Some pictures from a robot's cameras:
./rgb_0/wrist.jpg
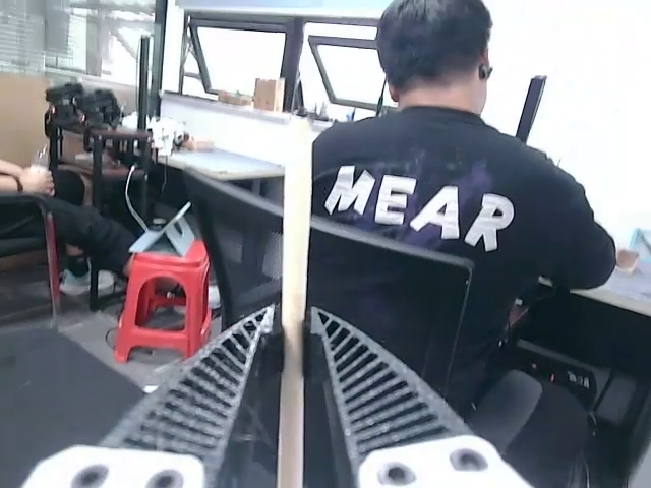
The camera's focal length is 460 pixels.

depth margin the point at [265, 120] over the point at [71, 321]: 0.50 m
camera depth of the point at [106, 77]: 2.73 m
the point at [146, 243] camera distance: 1.90 m
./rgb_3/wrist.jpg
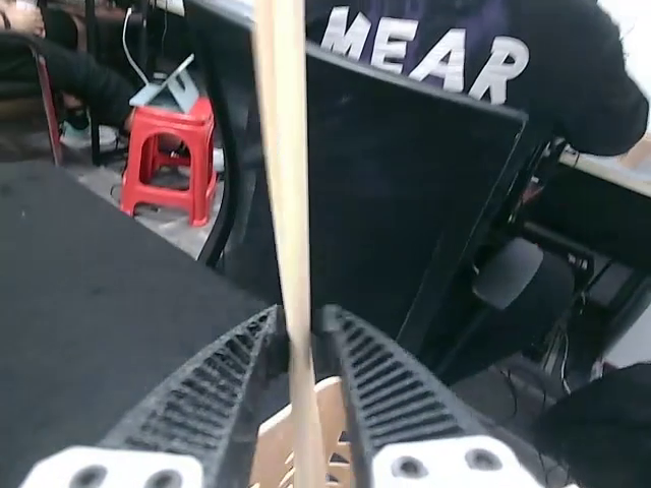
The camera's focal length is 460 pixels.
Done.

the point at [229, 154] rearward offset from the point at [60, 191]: 0.21 m
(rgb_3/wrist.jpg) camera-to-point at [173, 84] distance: 1.82 m
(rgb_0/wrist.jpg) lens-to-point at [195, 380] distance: 0.10 m
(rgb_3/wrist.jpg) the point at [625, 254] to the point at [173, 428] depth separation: 1.31 m
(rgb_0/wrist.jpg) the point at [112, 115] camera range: 2.16 m
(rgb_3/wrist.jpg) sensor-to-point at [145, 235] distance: 0.48 m
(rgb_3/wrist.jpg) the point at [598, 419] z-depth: 1.10 m
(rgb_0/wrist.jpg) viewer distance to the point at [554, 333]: 1.43 m
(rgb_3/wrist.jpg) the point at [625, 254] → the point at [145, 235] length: 1.43 m
